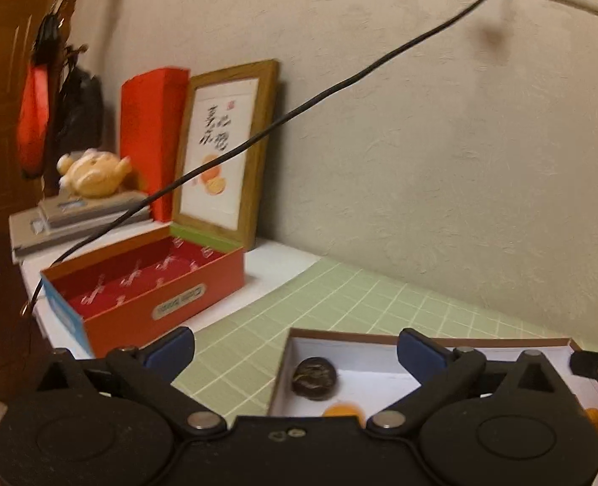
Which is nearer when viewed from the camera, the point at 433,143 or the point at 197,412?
the point at 197,412

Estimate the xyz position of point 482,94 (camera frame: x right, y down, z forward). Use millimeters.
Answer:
(253, -207, 345)

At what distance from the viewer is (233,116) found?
21.29 inches

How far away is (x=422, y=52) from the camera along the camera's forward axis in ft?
1.229

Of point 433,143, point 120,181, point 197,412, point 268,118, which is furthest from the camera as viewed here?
point 120,181

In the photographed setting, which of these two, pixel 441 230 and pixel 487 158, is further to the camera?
pixel 441 230

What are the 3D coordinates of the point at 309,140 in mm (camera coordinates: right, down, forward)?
(18, -178, 525)

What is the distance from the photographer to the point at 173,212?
67.8 centimetres

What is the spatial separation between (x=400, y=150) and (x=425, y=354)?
392 mm

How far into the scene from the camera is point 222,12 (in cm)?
56.2

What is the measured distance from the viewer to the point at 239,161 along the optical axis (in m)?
0.540

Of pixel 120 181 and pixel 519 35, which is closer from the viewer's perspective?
pixel 519 35

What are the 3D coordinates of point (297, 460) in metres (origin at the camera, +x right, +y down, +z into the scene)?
(0.000, 0.040, 0.048)

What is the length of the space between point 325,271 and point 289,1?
0.506 metres

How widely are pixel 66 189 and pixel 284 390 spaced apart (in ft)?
2.703

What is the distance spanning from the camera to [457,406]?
5.9cm

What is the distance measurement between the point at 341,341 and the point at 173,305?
18.4 centimetres

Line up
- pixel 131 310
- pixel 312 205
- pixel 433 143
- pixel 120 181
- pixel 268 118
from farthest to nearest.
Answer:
pixel 120 181, pixel 312 205, pixel 268 118, pixel 433 143, pixel 131 310

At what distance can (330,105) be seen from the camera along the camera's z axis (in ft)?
1.591

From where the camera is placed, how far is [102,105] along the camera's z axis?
0.877 meters

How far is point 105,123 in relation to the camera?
3.259 ft

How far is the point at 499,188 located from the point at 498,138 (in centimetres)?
7.1

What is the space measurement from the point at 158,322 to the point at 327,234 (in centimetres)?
33.0
